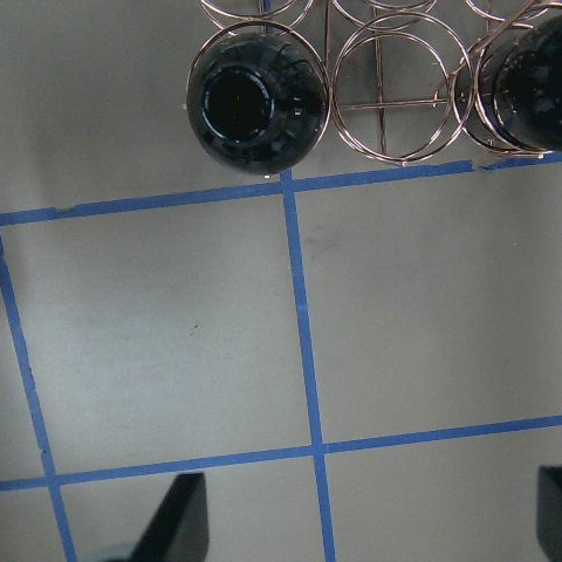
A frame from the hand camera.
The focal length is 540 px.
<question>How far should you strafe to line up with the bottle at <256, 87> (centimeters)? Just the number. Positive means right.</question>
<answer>-3.7</answer>
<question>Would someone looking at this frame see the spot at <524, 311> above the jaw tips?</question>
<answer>yes</answer>
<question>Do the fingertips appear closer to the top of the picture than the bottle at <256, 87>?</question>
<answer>no</answer>
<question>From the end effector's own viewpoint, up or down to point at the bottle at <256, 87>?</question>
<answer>up</answer>
